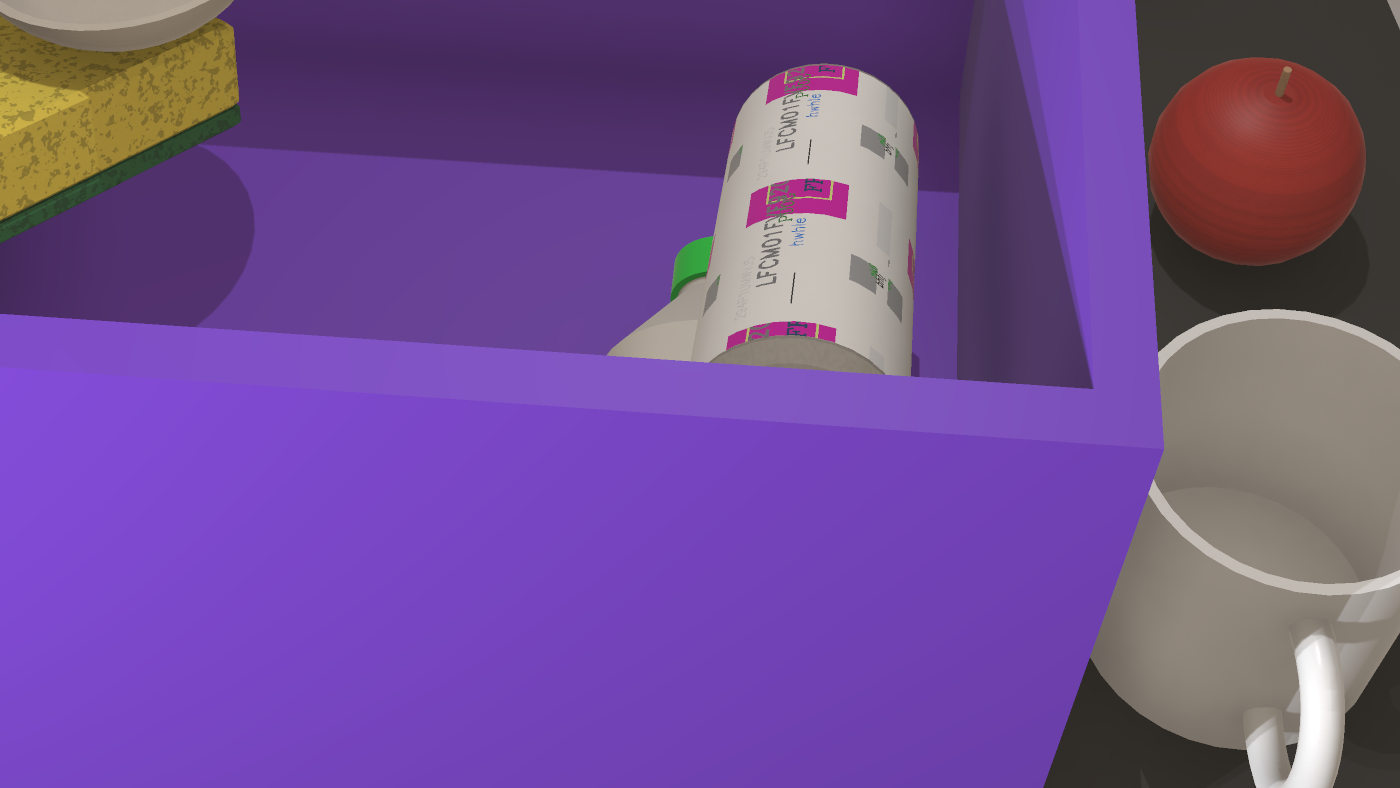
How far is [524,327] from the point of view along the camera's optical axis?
592 millimetres

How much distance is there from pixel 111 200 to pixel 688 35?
19.7cm

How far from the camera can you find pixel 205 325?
592mm

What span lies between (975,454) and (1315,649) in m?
0.175

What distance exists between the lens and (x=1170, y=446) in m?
0.532

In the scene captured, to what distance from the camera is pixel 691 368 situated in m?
0.314

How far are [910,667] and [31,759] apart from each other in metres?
0.215

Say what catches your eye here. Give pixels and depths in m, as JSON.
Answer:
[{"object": "mug", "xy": [1277, 504], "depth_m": 0.553}]

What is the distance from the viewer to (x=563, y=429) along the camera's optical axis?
1.035ft

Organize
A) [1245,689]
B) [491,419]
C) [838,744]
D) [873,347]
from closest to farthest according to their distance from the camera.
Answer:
1. [491,419]
2. [838,744]
3. [873,347]
4. [1245,689]

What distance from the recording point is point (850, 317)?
17.25 inches

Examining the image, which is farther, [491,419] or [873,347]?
[873,347]

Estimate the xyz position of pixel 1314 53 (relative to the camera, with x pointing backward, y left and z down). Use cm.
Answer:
(-66.4, -21.4, -11.9)

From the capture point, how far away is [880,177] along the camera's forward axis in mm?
490

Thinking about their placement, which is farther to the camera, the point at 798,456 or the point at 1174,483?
the point at 1174,483

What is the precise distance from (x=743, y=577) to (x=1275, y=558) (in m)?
0.248

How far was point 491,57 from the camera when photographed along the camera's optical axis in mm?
654

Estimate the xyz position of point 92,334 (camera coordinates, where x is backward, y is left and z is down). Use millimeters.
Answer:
(-319, 101, -10)
